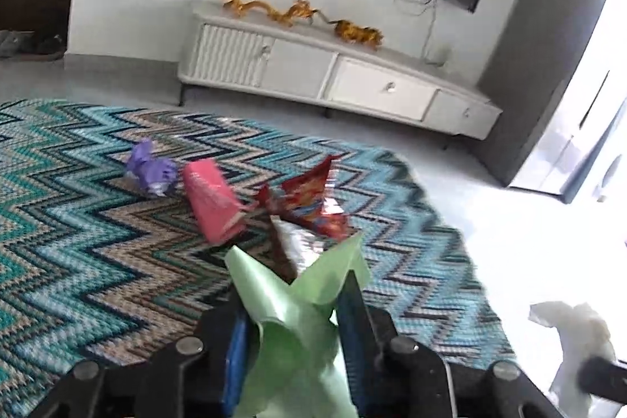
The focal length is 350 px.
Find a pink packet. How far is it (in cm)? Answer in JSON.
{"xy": [211, 204], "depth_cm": 28.1}
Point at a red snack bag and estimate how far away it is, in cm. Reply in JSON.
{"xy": [313, 204], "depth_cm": 30.4}
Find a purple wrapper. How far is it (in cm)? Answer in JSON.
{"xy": [152, 173], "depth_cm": 27.7}
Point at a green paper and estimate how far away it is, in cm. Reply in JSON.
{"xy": [302, 345], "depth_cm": 9.6}
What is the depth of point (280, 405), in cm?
10.6
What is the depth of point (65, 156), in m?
0.294
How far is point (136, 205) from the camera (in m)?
0.283
